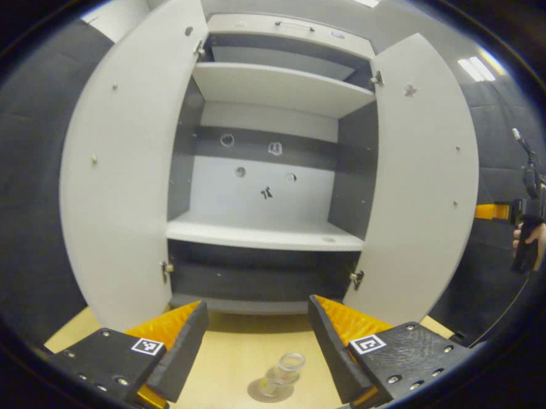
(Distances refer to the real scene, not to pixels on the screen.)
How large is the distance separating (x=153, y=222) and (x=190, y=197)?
1.162 feet

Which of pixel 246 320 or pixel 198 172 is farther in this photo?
pixel 198 172

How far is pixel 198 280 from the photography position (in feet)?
1.79

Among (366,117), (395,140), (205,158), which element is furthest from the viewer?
(205,158)

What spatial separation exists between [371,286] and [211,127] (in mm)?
743

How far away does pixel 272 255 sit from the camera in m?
0.74

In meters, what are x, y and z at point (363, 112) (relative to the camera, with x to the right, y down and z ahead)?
(0.297, -0.331, 0.523)

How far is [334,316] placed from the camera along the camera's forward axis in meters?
0.11

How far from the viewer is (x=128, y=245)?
23.7cm

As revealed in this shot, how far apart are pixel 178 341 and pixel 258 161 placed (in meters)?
0.66

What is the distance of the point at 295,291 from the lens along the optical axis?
55.2cm

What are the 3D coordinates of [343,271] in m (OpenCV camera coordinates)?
(0.219, 0.234, 0.551)

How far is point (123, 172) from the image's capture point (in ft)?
0.69

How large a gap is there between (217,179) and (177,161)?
0.21 meters

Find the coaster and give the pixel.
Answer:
[256, 393]

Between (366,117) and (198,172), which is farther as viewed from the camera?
(198,172)

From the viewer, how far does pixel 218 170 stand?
668mm

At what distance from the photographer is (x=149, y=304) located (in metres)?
0.29
